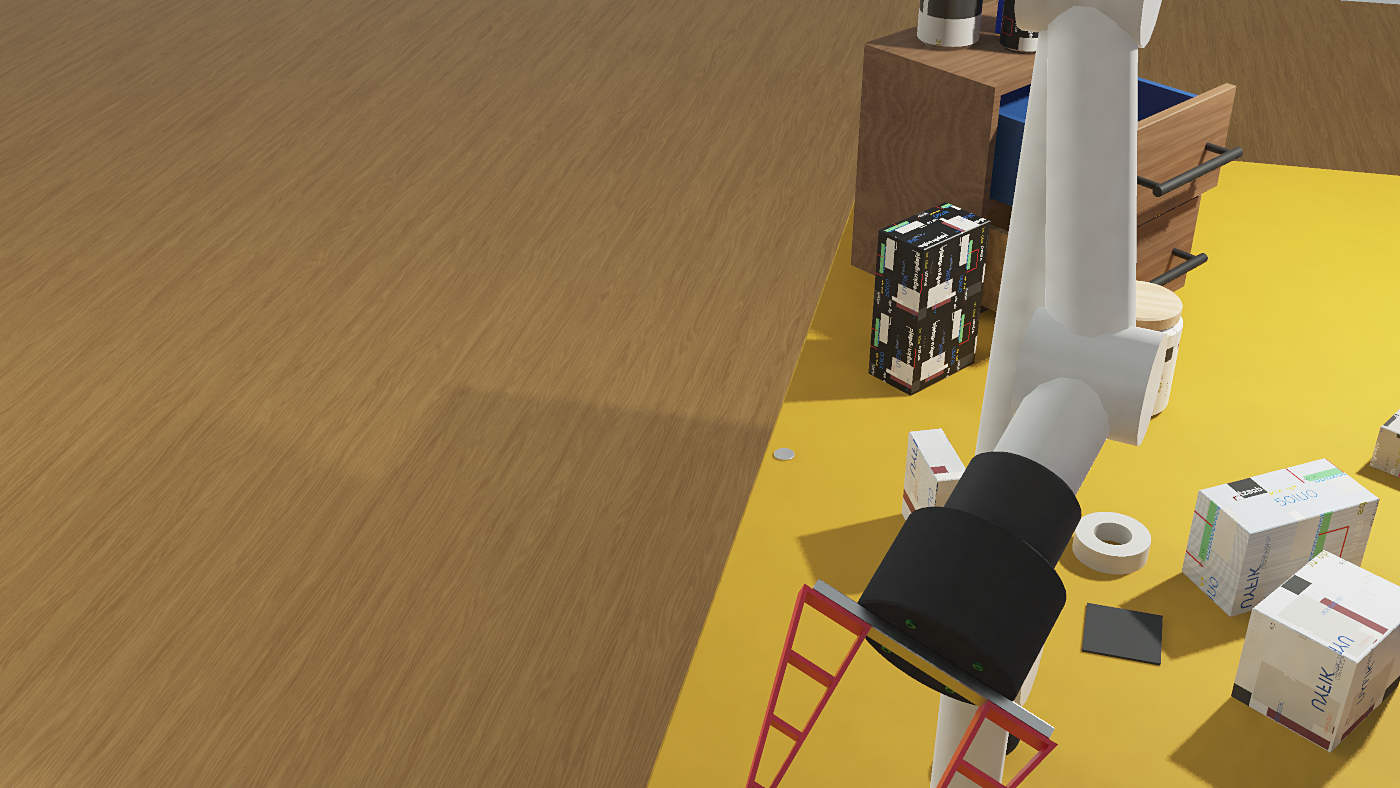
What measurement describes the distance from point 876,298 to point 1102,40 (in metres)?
0.788

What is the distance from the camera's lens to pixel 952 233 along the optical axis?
4.856ft

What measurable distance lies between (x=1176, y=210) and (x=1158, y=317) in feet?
0.772

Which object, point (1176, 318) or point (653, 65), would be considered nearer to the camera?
point (1176, 318)

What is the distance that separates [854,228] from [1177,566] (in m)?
0.604

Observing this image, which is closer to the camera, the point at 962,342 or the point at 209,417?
the point at 962,342

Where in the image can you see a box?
(1322, 650)

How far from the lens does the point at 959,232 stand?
1.482 meters

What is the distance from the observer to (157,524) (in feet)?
9.160

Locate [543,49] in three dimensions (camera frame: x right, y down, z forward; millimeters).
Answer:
(-503, -1107, 4977)

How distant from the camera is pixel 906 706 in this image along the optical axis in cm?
115.9

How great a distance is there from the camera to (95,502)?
2.849 metres

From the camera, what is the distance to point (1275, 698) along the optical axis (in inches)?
44.81

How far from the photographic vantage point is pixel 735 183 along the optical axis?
4085mm

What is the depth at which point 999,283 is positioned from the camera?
1.645 metres

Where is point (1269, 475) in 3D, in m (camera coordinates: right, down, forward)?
(0.468, 0.067, 1.272)

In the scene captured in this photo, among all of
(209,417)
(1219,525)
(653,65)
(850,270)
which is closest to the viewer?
(1219,525)

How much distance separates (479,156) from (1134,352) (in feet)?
11.972
